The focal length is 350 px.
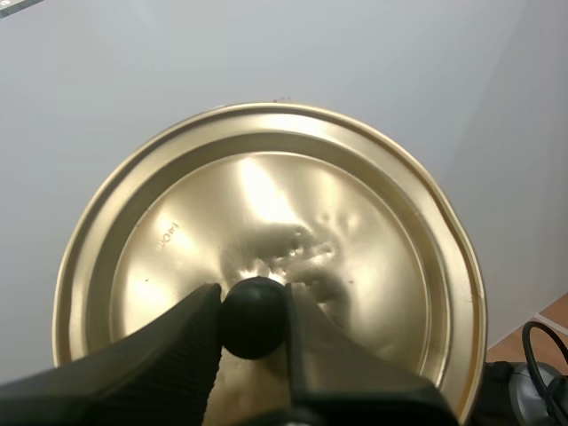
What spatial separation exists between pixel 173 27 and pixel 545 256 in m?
0.736

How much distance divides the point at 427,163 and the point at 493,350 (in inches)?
15.75

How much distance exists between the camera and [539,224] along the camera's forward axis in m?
0.626

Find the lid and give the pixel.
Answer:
(267,204)

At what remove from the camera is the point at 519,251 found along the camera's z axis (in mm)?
627

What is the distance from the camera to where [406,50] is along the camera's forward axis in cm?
49.1

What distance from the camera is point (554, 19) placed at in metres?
0.542

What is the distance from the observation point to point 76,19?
0.398 metres

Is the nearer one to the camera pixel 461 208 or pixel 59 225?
pixel 59 225

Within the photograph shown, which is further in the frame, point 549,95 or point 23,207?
point 549,95

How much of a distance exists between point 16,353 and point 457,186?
0.680 m

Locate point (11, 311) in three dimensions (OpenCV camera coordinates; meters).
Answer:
(-0.361, 0.129, 0.443)

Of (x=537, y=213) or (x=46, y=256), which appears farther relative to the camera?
(x=537, y=213)

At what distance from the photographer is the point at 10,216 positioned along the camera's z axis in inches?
16.49

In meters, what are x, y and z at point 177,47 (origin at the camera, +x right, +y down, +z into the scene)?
(-0.141, -0.206, 0.427)

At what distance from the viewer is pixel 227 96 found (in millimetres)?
450

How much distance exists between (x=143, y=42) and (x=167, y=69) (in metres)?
0.041

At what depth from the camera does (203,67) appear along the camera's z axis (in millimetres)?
438
